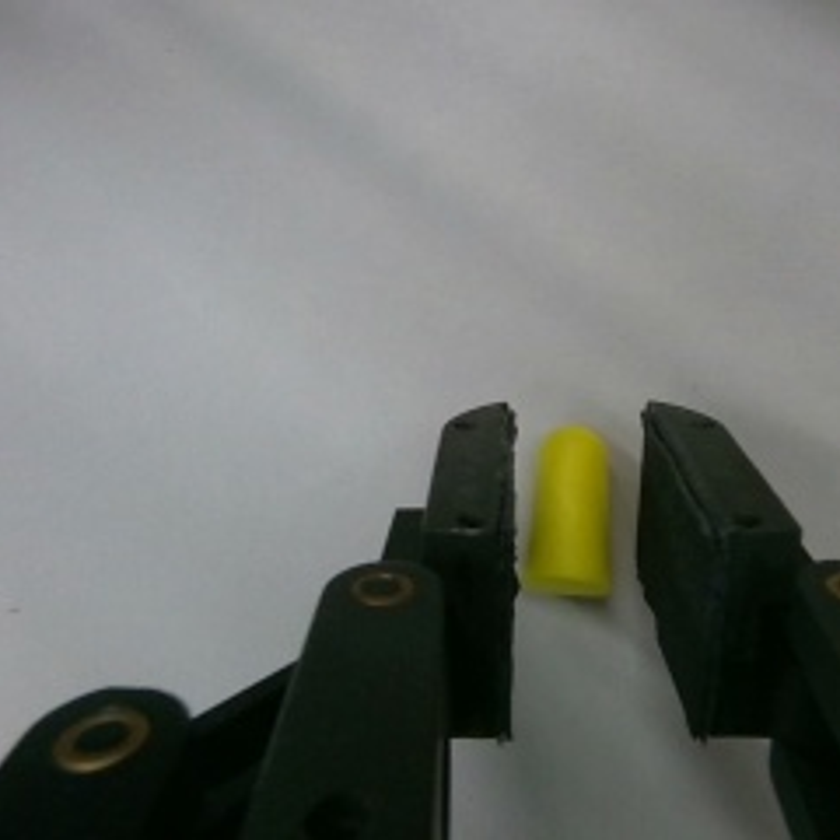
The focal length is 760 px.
**Check which of the yellow plug at (572, 516) and the white bench at (127, 264) is farther from the camera. Reply in plain English.**
The white bench lies farther out.

**Length of the yellow plug at (572, 516) (longest side)? Reply in plain English.**
I'd say 0.9 inches.

**What's the straight distance from the yellow plug at (572, 516) over to the white bench at (127, 264)? Reply in plain English.**
It comes to 3.9 inches.

